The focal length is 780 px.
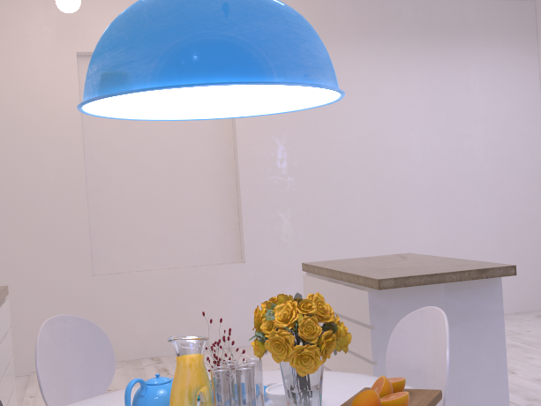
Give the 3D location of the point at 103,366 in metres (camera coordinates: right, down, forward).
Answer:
(-0.62, 0.61, 2.96)

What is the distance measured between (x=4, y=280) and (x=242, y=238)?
1.89 meters

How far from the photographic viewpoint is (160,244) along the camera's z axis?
6573 millimetres

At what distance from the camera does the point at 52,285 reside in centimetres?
624

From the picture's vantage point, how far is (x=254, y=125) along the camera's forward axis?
21.8 ft

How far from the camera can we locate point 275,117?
668 centimetres

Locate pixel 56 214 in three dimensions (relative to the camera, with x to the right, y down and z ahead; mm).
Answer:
(-1666, 87, 6254)

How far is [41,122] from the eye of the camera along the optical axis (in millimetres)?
6237

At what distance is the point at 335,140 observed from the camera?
22.3ft

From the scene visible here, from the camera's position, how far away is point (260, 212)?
6632mm

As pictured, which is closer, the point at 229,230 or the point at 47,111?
the point at 47,111

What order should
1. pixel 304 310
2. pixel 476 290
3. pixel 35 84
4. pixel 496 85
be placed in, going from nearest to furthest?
1. pixel 304 310
2. pixel 476 290
3. pixel 35 84
4. pixel 496 85

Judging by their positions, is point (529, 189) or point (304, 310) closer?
point (304, 310)

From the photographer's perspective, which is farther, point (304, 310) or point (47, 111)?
point (47, 111)

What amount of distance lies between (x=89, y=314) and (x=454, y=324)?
3648mm

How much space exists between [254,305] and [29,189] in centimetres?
202

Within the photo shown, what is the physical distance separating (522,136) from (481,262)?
3.97m

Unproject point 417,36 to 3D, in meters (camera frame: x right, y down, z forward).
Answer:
(1.33, -1.50, 6.99)

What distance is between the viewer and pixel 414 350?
2433mm

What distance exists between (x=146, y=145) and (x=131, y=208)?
539 millimetres

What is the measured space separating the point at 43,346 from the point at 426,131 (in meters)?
4.95

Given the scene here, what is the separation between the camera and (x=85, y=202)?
631 centimetres

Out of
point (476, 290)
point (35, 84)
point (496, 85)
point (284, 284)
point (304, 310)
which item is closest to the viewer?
point (304, 310)
